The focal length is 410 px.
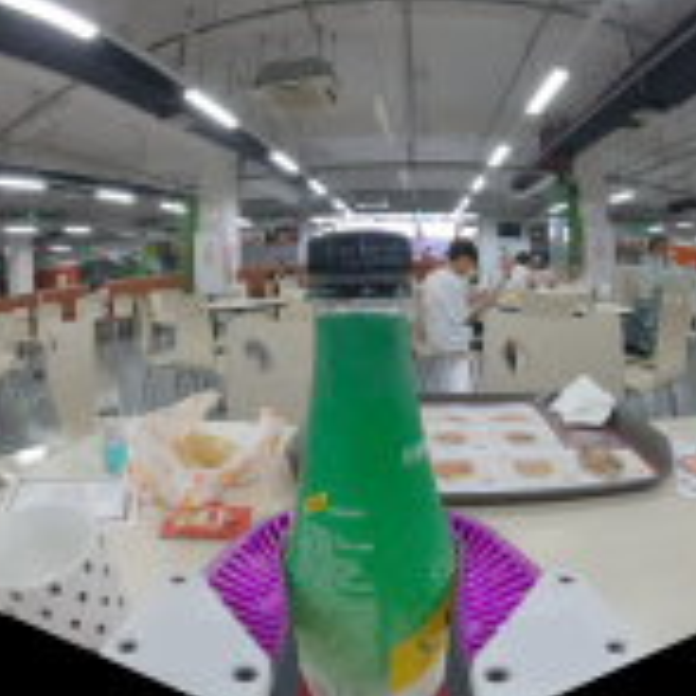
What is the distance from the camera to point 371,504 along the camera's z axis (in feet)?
0.300

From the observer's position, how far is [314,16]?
2962 millimetres

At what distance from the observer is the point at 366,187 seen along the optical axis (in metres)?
6.810

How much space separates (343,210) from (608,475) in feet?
23.043

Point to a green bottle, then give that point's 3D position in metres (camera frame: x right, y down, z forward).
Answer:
[371, 504], at (0.005, 0.036, 0.092)

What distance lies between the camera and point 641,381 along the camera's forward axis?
1.667 m

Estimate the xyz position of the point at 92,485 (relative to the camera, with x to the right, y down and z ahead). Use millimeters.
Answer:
(-285, 147, 372)

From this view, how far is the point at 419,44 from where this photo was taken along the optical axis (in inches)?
133.98

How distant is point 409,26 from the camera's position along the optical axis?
303.5 centimetres

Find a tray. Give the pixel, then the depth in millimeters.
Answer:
(546,452), 416 millimeters

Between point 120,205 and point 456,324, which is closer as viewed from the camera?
point 456,324

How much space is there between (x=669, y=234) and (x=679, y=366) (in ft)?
20.032

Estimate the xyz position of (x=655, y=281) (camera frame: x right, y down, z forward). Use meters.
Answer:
(4.746, -1.074, 5.052)

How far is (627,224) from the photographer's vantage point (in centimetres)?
584.7

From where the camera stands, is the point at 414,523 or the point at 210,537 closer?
the point at 414,523

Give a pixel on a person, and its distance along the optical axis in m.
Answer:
(447,295), 2.433 m

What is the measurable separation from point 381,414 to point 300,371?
27.75 inches

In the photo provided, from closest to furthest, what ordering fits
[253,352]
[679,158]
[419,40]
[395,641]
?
1. [395,641]
2. [253,352]
3. [419,40]
4. [679,158]

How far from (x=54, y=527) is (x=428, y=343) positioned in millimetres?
2475

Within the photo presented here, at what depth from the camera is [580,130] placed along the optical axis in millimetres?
4431
